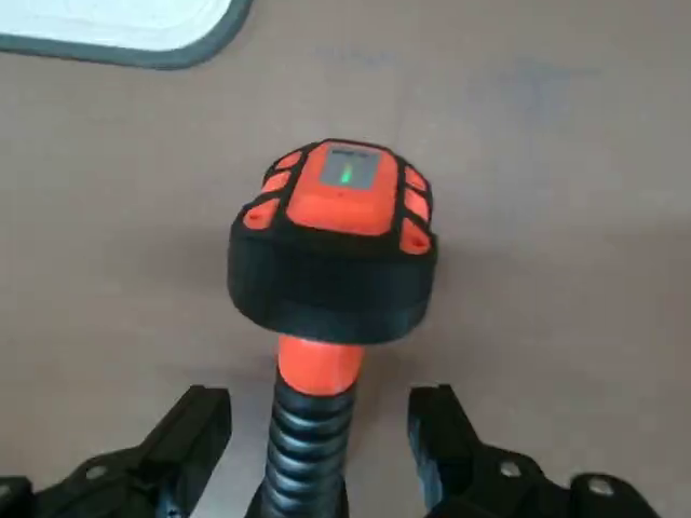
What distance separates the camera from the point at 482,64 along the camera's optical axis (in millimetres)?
195

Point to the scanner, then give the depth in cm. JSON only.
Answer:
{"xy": [343, 237], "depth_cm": 11.8}

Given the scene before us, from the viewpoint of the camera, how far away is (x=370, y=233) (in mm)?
122

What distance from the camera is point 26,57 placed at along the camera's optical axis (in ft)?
0.651

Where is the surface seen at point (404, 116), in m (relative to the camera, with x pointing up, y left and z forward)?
(0.070, -0.026, 0.199)

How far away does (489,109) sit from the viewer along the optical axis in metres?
0.198

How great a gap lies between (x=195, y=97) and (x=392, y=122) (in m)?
0.095

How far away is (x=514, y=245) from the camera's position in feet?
0.677

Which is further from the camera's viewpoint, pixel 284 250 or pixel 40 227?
pixel 40 227

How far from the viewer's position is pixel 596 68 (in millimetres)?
194

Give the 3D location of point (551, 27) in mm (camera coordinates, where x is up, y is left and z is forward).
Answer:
(110, -94, 192)

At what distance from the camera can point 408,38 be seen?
0.194 metres

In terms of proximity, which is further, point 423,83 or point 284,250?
point 423,83

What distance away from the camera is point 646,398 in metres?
0.216

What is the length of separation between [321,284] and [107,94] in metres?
0.165

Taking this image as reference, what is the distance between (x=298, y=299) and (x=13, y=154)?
0.189m

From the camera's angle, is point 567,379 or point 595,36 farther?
point 567,379

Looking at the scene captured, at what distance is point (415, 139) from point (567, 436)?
0.571 ft
